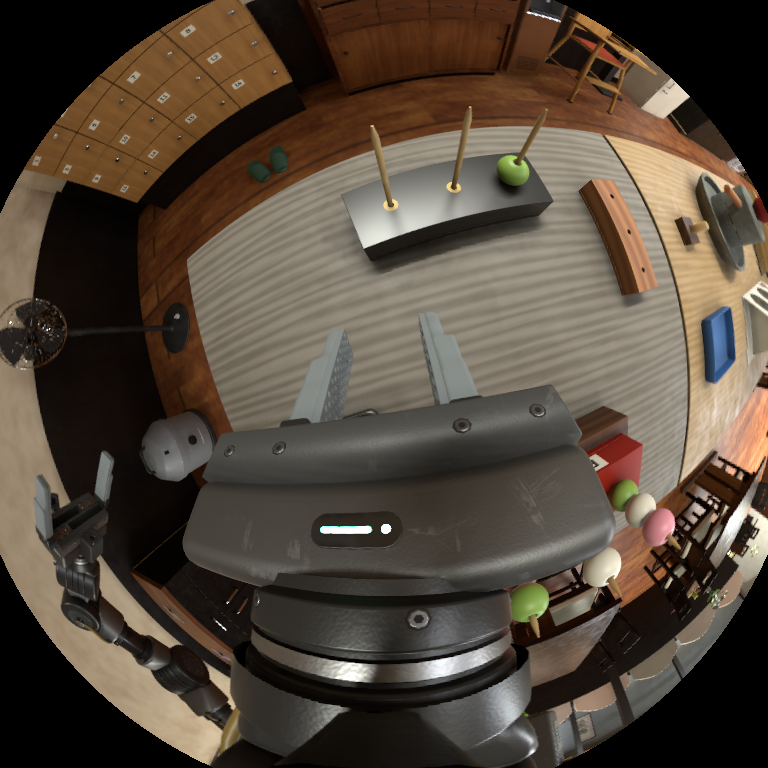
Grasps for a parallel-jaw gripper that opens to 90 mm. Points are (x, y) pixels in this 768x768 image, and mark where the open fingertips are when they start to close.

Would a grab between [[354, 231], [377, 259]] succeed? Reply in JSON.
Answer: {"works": false, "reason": "finger_hits_object"}

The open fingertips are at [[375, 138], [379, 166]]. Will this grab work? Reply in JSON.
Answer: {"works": false, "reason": "off_balance"}

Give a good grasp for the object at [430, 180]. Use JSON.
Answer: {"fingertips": [[456, 127], [472, 148]]}

